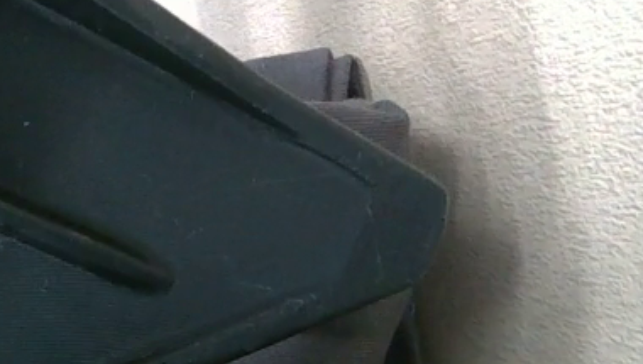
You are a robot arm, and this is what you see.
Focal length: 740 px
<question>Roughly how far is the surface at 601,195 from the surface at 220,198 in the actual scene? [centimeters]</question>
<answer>5.0 cm</answer>
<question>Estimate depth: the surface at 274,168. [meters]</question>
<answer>0.081 m</answer>
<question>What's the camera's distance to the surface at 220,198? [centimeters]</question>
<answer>7.8 cm</answer>
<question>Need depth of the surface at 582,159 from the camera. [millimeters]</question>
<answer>99 mm</answer>
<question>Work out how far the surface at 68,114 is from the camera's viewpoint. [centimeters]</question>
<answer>7.1 cm</answer>
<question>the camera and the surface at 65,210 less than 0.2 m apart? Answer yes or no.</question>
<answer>yes</answer>
